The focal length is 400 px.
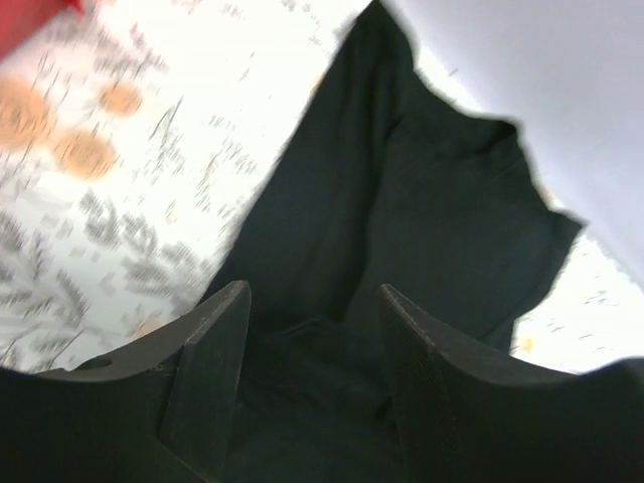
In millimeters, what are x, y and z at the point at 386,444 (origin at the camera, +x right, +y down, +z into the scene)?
(47, 128, 253)

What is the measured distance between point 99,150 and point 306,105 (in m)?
0.137

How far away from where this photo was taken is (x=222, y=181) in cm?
24.8

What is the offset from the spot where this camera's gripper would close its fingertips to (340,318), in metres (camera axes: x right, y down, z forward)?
(0.018, 0.029, 0.103)

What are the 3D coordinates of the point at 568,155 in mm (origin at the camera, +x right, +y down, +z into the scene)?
(237, -84, 364)

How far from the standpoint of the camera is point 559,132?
0.349 m

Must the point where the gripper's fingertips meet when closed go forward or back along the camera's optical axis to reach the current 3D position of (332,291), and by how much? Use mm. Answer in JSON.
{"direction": "forward", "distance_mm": 106}

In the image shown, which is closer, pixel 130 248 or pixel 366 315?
pixel 130 248

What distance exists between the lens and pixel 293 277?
0.824 feet

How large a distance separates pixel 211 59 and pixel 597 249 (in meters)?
0.407

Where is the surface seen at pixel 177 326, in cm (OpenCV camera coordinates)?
(-3.4, 2.0, 9.9)

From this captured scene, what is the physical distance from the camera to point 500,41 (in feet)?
1.029

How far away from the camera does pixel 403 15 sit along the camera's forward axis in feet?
1.089

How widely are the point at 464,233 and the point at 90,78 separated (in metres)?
0.276

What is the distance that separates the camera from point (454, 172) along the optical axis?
317mm

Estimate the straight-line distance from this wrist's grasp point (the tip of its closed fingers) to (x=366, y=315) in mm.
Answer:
116

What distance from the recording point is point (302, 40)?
0.284 meters

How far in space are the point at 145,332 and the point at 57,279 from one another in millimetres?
53

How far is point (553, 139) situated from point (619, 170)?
0.201 feet

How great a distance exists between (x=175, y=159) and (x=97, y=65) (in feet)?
0.221

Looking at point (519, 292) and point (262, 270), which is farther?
point (519, 292)

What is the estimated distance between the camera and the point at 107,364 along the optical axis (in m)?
0.072

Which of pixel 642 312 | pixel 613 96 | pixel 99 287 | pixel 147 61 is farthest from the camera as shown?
pixel 642 312

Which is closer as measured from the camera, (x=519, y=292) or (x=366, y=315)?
(x=366, y=315)

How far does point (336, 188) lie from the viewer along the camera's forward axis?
27.1 centimetres

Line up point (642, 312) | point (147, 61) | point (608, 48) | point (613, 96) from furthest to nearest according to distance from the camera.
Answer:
point (642, 312) → point (613, 96) → point (608, 48) → point (147, 61)

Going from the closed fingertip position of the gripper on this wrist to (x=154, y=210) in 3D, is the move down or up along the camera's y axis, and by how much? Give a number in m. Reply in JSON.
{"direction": "up", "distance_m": 0.038}
